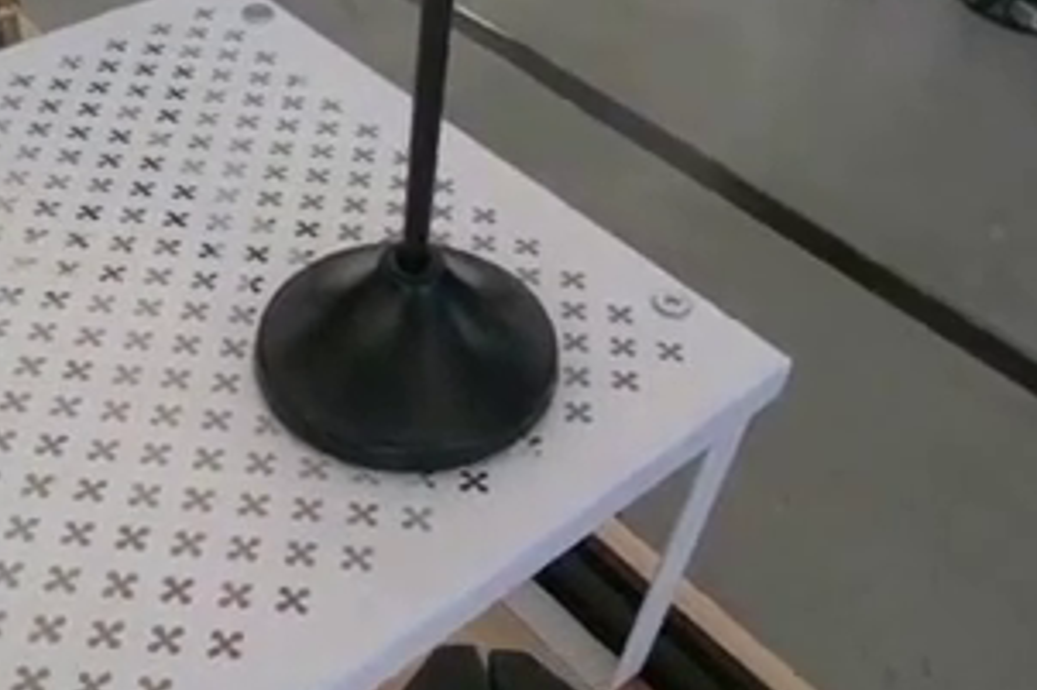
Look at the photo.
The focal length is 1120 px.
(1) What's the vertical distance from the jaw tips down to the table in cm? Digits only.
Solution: 8.5
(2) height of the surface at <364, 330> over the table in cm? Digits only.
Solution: 2.0
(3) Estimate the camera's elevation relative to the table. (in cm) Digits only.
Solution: 18.2
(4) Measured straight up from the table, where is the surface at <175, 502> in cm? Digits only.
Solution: 0.0
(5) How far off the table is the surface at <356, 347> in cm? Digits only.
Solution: 1.8
